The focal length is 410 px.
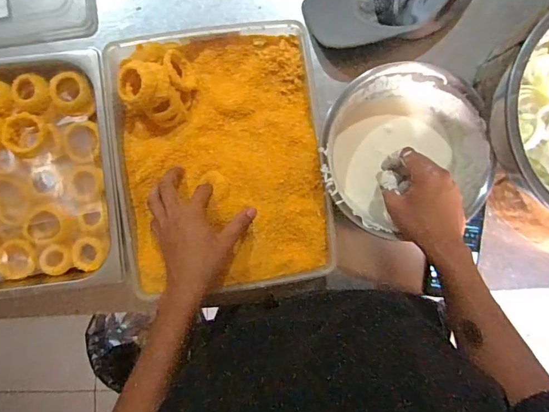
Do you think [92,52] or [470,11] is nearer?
[92,52]

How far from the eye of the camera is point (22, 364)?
60.50 inches

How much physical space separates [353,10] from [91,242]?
1.640 feet

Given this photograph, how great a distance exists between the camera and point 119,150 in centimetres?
56.0

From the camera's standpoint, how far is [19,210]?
576 mm

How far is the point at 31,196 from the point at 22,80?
15.9 centimetres

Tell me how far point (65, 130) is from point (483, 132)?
57.6 centimetres

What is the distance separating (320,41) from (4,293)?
22.41 inches

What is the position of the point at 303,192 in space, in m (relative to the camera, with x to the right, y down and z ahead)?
(0.041, -0.018, 0.575)

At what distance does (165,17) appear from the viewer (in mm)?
609

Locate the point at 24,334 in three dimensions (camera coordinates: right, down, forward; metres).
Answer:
(-0.939, 0.481, 1.541)

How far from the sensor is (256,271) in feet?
1.837

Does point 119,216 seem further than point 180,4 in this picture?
No

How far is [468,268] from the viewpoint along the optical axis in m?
0.490

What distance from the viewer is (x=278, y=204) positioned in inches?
22.41

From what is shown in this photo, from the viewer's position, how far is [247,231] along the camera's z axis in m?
0.563

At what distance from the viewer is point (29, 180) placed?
577mm

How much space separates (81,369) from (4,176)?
1.309m

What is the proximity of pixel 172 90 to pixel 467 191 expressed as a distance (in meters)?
0.431

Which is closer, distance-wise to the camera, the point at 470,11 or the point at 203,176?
the point at 203,176

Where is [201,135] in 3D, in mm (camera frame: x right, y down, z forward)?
(-103, -98, 571)
